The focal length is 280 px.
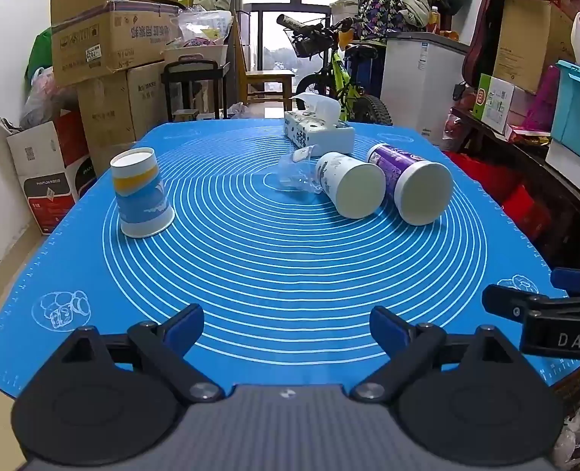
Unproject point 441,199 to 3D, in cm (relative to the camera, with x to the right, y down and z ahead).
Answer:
(18.2, -4.4, 30.3)

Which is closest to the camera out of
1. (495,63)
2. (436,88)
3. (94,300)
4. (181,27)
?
(94,300)

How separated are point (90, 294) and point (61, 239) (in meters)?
0.129

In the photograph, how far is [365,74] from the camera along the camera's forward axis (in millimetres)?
1868

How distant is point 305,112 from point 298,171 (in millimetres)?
220

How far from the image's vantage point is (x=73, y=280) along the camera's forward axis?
0.733 ft

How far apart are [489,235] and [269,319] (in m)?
0.307

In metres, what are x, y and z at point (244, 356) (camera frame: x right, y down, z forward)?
(-0.032, 0.085, 0.185)

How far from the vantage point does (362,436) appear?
0.044 metres

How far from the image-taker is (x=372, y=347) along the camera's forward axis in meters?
0.192

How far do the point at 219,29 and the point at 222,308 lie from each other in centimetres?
90.8

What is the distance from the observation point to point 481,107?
887mm

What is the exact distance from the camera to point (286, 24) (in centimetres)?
114.7

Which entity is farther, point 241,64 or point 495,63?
point 241,64

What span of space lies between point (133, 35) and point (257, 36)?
2.404 m

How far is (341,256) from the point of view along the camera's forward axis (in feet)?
0.893

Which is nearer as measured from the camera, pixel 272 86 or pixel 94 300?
pixel 94 300

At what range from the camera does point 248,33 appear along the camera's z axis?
224.6 cm

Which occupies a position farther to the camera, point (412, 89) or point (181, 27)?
point (412, 89)

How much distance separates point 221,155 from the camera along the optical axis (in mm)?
462

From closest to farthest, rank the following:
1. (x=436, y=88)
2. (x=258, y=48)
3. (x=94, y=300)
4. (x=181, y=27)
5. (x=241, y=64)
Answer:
1. (x=94, y=300)
2. (x=181, y=27)
3. (x=436, y=88)
4. (x=241, y=64)
5. (x=258, y=48)

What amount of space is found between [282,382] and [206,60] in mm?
878

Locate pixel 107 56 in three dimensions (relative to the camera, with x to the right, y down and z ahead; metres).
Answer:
(-0.500, -0.498, 0.536)
